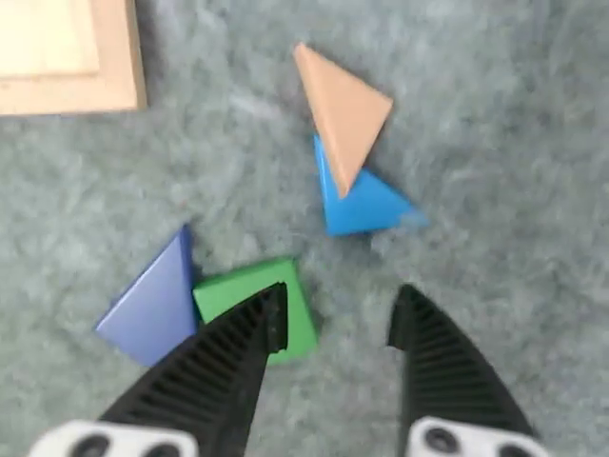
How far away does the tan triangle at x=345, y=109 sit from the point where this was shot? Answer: It's 135 millimetres away.
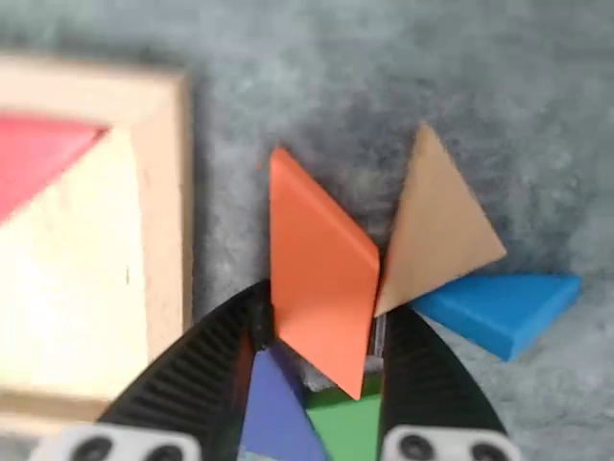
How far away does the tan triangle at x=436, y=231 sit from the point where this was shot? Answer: It's 98 millimetres away.
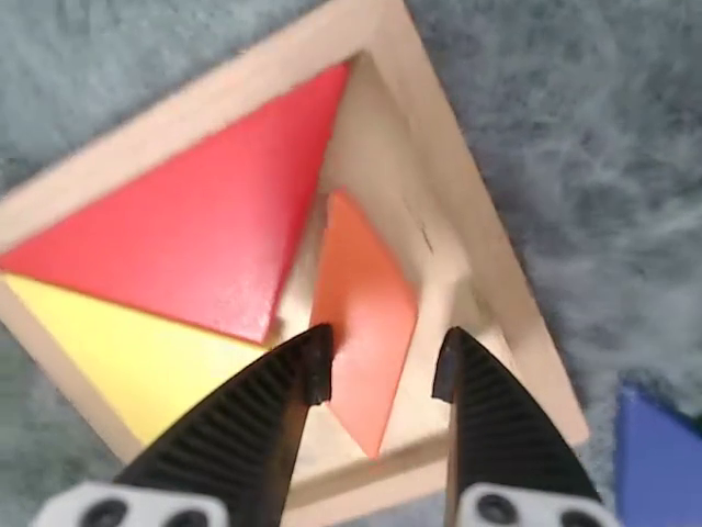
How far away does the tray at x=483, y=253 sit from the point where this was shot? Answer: It's 112 millimetres away.
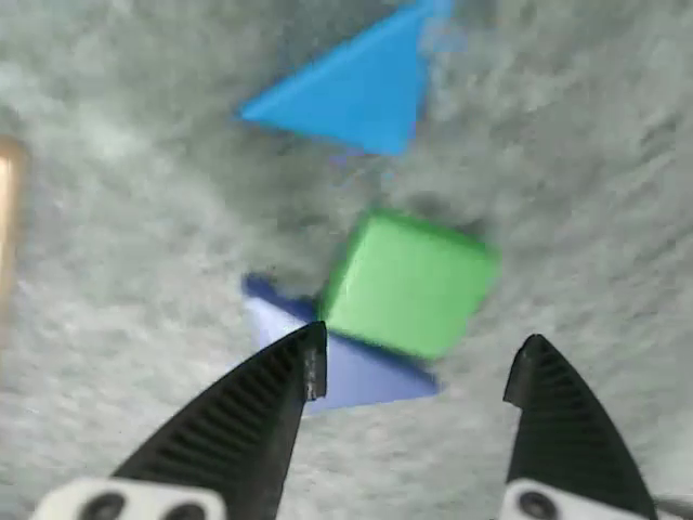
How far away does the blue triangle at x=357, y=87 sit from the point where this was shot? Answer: It's 96 millimetres away.
